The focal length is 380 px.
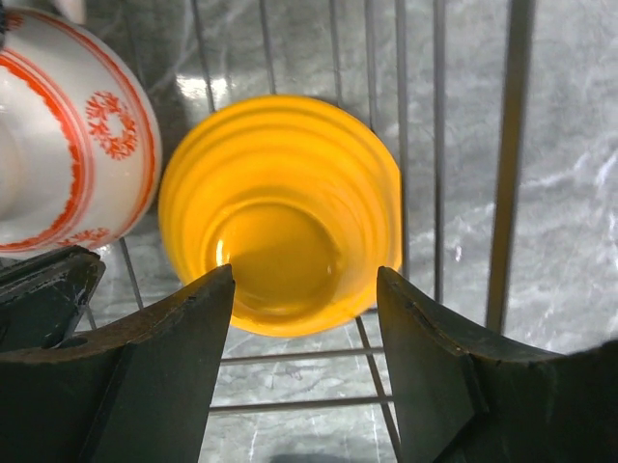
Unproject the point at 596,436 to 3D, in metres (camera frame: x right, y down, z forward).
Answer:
(0.027, 0.020, 0.037)

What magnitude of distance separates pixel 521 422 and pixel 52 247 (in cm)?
18.1

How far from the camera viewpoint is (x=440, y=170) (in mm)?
212

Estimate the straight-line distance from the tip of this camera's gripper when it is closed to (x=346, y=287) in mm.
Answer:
21

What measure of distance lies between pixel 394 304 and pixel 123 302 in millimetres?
195

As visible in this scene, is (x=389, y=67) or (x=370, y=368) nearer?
(x=389, y=67)

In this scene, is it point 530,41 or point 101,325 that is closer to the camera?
point 530,41

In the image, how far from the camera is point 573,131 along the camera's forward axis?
205 mm

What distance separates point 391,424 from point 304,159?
8.32 inches

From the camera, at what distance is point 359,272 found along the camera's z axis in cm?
16.0

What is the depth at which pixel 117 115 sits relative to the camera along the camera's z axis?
15.5cm

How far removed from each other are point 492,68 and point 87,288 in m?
0.214

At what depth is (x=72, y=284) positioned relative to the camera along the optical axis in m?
0.140

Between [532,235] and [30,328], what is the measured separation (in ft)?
0.816

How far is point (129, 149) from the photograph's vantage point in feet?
0.529

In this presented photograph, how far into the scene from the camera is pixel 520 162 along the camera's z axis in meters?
0.211

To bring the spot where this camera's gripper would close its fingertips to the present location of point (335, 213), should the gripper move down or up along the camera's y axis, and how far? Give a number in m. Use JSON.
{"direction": "up", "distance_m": 0.025}

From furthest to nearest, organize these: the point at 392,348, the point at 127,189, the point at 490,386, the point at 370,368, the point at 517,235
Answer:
the point at 370,368, the point at 517,235, the point at 127,189, the point at 392,348, the point at 490,386

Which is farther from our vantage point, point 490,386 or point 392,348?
point 392,348

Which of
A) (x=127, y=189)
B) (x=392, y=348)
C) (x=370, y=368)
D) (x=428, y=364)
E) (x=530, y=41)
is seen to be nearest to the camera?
(x=428, y=364)

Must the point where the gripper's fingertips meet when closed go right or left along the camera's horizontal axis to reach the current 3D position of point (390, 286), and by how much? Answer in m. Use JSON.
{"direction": "right", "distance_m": 0.029}

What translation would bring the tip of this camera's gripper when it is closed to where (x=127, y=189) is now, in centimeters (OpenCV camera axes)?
(-7.8, -3.6, 1.8)

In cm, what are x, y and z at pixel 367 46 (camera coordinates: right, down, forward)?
(2.6, -9.2, 19.0)

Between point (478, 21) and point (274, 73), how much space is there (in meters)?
0.105

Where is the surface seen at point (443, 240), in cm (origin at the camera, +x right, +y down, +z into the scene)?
(7.6, 0.7, 22.6)

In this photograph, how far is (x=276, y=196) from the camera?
14.5cm

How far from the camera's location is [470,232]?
22.5cm
